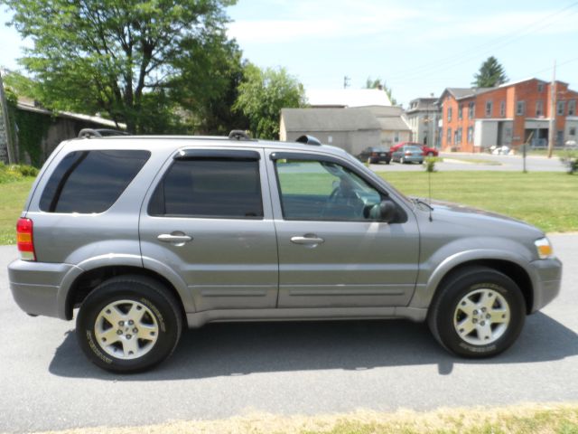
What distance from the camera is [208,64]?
34.5 m

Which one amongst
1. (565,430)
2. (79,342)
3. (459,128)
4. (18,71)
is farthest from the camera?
(459,128)

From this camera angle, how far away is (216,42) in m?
34.8

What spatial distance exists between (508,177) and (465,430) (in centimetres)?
2204

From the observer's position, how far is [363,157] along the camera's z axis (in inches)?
1624

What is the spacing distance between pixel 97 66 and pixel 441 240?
102 feet

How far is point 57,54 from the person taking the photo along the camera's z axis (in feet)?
98.7

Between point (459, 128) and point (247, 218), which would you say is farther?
point (459, 128)

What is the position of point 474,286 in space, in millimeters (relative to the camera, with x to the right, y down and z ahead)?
(1499, 558, 3920)

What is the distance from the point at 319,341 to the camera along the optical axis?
14.7ft

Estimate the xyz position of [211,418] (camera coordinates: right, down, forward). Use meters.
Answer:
(-0.51, 1.32, 3.18)

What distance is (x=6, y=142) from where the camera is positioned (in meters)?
25.9

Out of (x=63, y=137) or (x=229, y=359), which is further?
(x=63, y=137)

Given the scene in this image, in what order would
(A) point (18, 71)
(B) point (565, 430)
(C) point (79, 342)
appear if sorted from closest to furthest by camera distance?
(B) point (565, 430)
(C) point (79, 342)
(A) point (18, 71)

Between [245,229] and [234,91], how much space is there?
59933 millimetres

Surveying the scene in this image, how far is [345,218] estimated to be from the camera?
13.0 ft

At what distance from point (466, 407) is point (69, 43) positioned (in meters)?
33.5

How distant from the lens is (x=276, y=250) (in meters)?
3.82

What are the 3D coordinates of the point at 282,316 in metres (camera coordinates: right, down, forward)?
(-0.06, 0.82, 3.98)

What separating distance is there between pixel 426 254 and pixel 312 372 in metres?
1.32

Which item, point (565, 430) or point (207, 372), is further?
point (207, 372)

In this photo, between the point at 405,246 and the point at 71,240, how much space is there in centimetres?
261

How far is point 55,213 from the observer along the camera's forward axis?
12.3ft
